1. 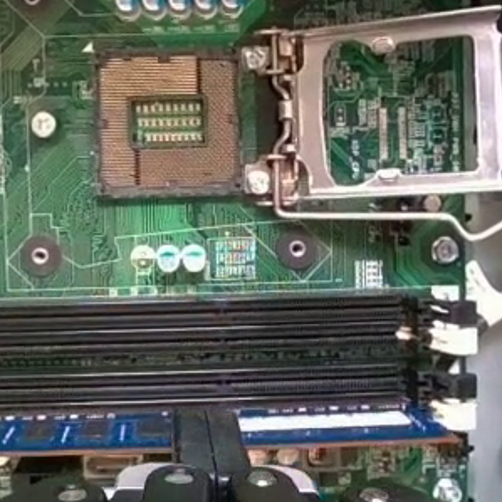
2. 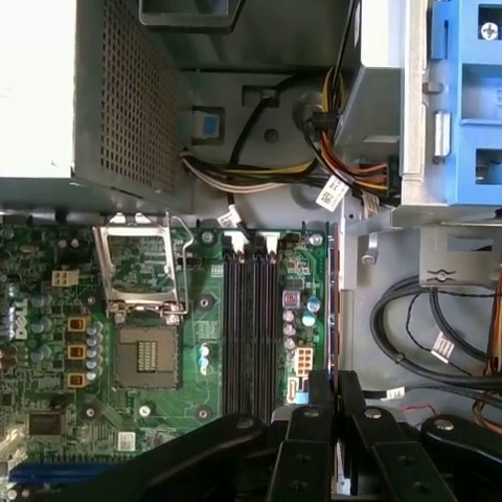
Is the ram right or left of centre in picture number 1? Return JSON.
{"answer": "left"}
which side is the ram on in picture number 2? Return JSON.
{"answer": "right"}
